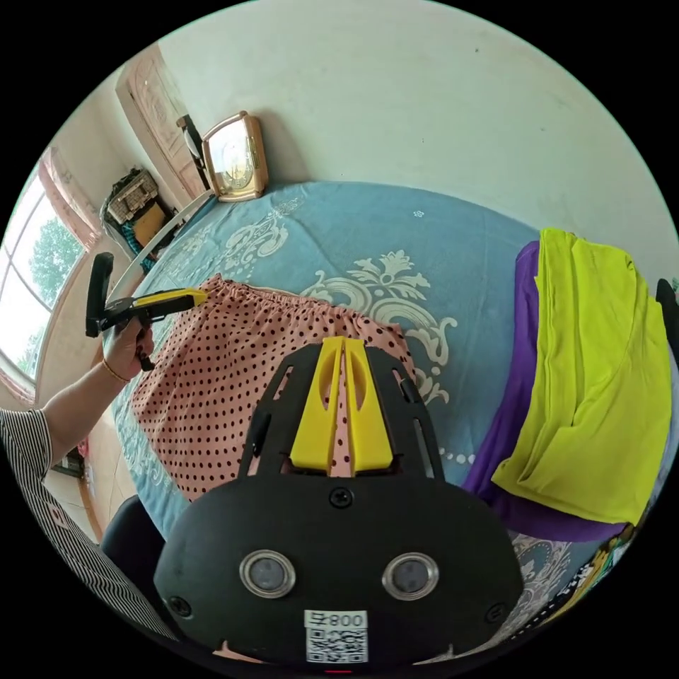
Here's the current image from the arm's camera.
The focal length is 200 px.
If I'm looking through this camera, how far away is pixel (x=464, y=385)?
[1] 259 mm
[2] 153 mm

1

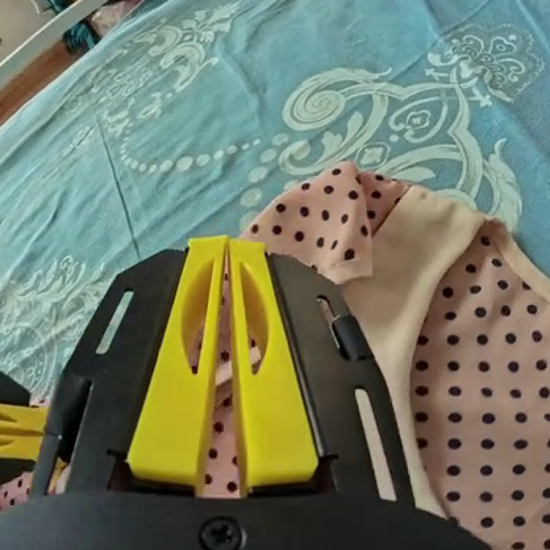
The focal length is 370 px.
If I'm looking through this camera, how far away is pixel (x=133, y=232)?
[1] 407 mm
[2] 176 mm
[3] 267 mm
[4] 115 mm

1

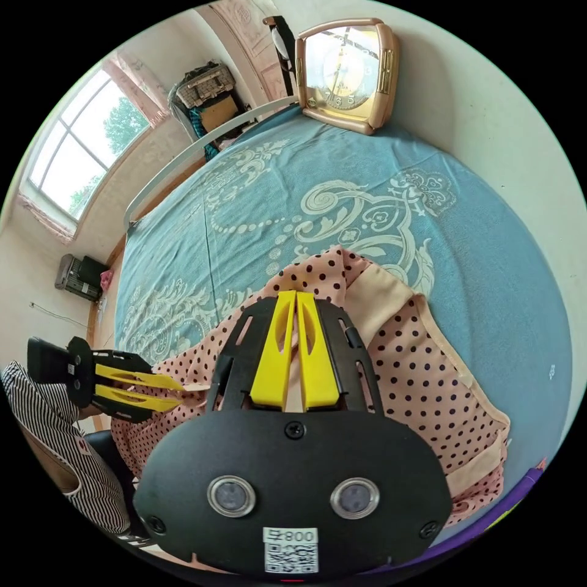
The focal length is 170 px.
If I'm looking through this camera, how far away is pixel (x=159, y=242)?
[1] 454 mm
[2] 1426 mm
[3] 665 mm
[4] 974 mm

1

